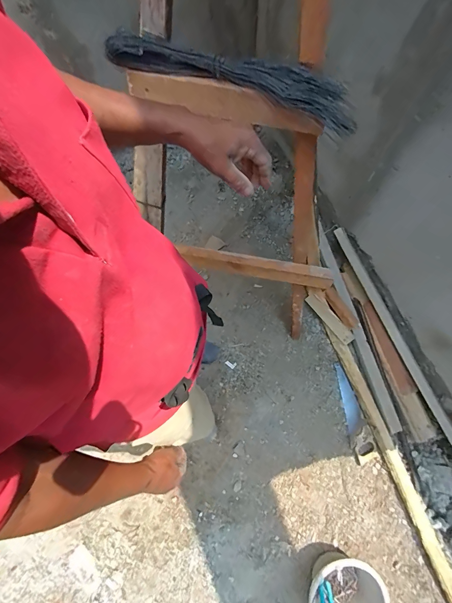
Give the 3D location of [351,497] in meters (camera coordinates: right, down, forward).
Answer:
(0.517, 0.807, 1.244)

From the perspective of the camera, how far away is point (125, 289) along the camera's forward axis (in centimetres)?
25.9

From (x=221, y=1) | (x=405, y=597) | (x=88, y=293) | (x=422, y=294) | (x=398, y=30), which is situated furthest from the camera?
(x=221, y=1)

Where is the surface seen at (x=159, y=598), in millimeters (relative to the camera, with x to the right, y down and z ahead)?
(-262, 1161, 1181)

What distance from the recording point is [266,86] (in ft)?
1.734

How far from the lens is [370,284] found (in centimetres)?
134.3

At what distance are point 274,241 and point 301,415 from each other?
842mm

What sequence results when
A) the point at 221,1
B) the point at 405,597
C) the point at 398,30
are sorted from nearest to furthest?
the point at 398,30 → the point at 405,597 → the point at 221,1

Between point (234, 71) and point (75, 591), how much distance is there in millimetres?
1793

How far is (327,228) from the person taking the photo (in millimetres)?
1468

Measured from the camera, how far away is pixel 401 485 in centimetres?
122.3

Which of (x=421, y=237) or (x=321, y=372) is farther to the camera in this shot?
(x=321, y=372)

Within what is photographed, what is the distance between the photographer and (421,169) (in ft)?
2.864

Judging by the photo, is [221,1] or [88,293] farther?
[221,1]

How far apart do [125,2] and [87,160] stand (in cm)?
123.3

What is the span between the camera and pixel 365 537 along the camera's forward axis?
1.219 meters

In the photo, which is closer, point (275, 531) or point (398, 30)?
point (398, 30)

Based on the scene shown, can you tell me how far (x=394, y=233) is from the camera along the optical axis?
3.487 feet

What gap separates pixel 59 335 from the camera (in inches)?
7.90

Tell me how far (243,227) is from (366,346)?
817mm

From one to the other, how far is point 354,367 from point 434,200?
2.429 feet

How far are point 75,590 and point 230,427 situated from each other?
86.6 centimetres

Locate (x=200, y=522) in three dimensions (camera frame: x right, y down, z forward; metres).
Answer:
(-0.103, 0.900, 1.228)
